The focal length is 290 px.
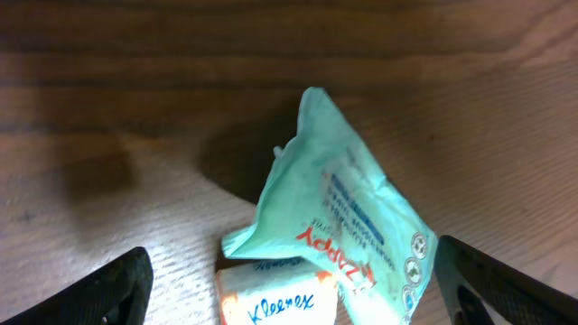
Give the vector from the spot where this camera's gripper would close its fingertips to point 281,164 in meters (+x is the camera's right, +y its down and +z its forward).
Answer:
(-0.002, -0.033, 0.026)

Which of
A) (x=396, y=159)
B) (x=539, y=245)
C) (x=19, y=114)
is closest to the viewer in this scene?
(x=19, y=114)

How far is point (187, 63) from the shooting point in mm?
127

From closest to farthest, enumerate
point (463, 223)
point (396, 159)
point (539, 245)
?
point (396, 159) → point (463, 223) → point (539, 245)

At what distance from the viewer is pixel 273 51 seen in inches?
5.55

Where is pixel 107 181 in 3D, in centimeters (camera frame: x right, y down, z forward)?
(-7.4, 0.9, 12.0)

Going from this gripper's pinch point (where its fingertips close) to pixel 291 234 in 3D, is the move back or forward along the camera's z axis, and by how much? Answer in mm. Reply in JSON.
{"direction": "forward", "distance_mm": 21}

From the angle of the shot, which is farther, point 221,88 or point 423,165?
point 423,165

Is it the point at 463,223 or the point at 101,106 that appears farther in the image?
the point at 463,223

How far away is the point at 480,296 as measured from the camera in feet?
0.247

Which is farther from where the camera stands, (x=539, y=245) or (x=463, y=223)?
(x=539, y=245)

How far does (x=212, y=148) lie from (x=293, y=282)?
6.9cm

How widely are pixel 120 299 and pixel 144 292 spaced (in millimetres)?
14

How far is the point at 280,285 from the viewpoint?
124 millimetres

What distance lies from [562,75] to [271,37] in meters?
0.248

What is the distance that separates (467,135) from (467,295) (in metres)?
0.149

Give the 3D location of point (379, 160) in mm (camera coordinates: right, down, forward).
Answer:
(55, -1, 173)

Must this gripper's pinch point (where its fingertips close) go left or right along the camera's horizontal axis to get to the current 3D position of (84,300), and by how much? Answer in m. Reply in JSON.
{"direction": "left", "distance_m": 0.046}

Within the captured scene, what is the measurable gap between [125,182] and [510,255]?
28.3 cm

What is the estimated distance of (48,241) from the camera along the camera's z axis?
11.5cm

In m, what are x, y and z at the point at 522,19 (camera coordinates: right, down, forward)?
(0.169, -0.102, 0.208)

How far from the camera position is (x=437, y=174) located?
0.193 meters

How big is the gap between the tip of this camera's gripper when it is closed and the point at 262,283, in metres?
0.035

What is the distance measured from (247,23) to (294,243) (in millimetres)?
100

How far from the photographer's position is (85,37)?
0.367 ft

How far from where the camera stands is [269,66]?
141mm

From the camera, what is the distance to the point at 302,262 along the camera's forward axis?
0.135 metres
